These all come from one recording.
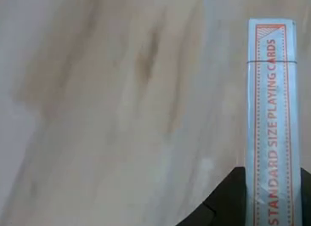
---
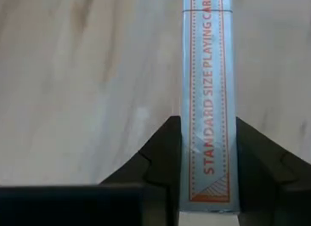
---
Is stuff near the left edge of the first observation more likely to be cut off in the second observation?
Yes
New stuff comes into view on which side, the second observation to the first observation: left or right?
Left
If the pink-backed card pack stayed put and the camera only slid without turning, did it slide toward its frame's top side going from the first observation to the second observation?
No
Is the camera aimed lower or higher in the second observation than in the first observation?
Lower
